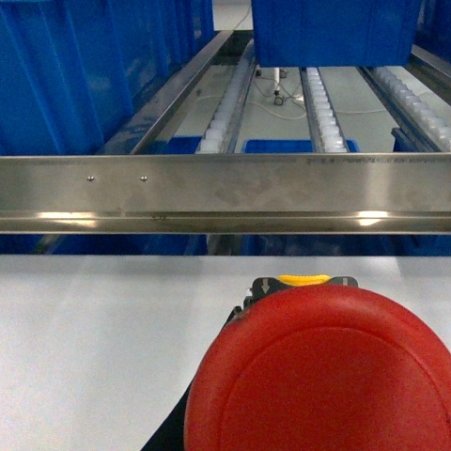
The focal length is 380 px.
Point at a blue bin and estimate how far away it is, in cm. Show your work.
Location: (303, 33)
Opposite edges: (255, 33), (413, 33)
Size in pixels = 413 - 255 = 158 px
True size ~ 31.8 cm
Depth = focal length * true size / size in pixels = 380 * 31.8 / 158 = 76.5 cm
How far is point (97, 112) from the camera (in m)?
0.405
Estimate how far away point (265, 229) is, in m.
0.424
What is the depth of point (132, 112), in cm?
48.5
